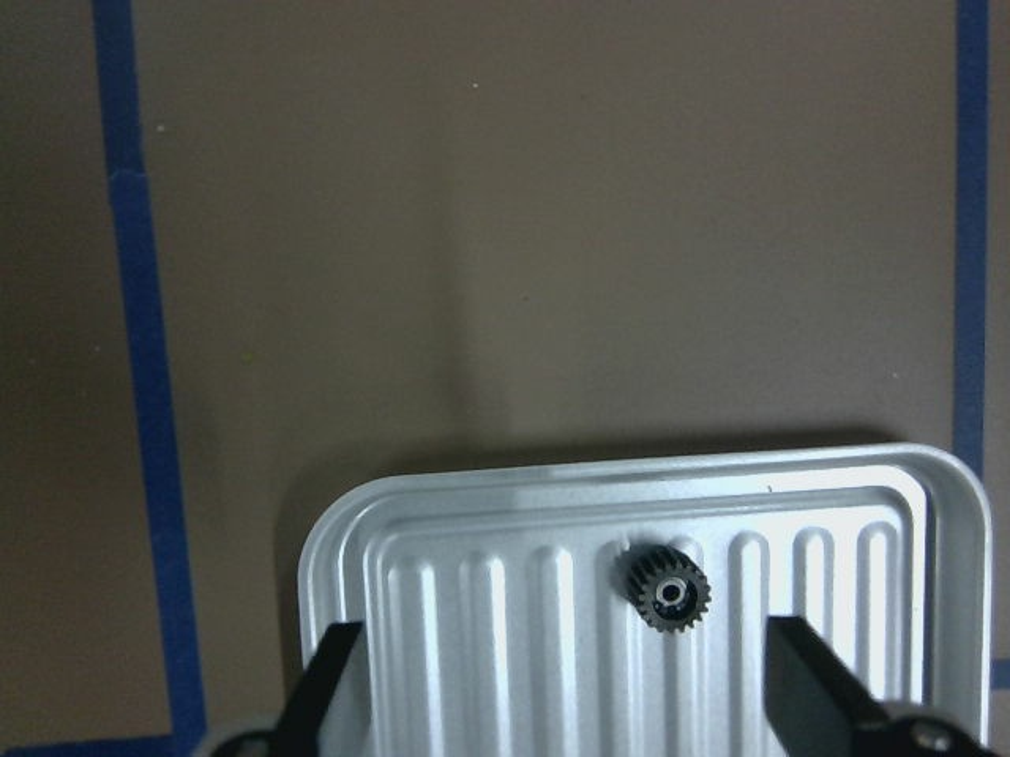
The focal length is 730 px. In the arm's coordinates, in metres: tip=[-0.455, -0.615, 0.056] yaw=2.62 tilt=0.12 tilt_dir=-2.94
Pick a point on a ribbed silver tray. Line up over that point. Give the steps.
Ribbed silver tray: at (475, 600)
Going straight down, the gripper lands at: (532, 570)
Error right in the picture ≈ -0.017 m
Error up in the picture ≈ -0.007 m
Picture right, in the arm's axes = (cos(yaw), sin(yaw)) = (cos(2.62), sin(2.62)) = (-0.867, 0.498)
Picture up, in the arm's axes = (-sin(yaw), cos(yaw)) = (-0.498, -0.867)
Move = error right × picture right + error up × picture up = -0.017 × (-0.867, 0.498) + (-0.007) × (-0.498, -0.867) = (0.018, -0.002) m
Target = tip + move = (-0.455, -0.615) + (0.018, -0.002) = (-0.437, -0.617) m
Distance to move = √(0.018² + (-0.002)²) = 0.018 m
Lined up before the move (within 0.02 m)? 0.018 < 0.02, so yes
